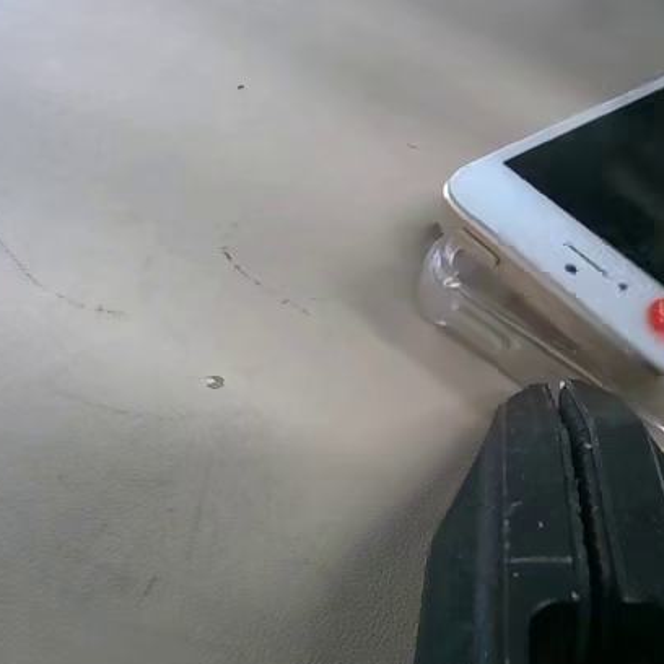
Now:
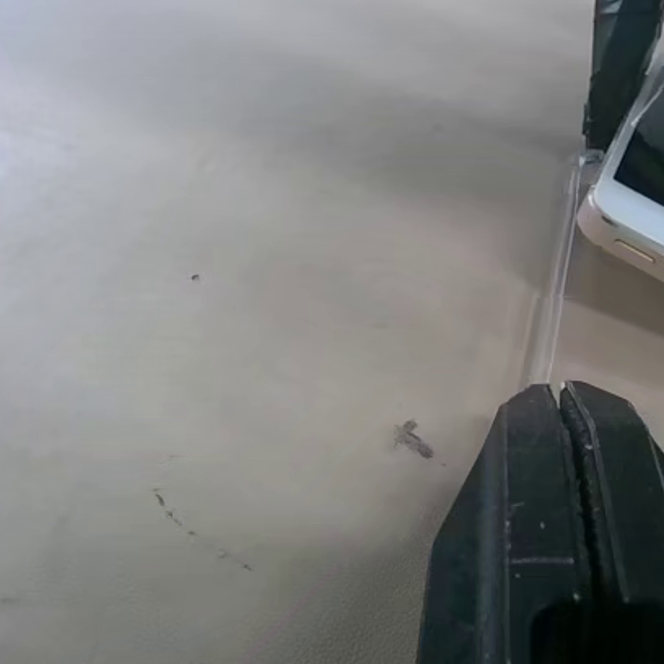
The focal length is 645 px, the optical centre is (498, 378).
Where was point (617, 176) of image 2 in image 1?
moved
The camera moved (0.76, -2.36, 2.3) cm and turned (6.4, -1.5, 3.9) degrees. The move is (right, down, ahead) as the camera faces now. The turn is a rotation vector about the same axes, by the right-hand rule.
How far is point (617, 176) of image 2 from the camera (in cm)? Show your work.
In image 1: it moved, so can't triangulate
Estimated depth ≈ 14.1 cm
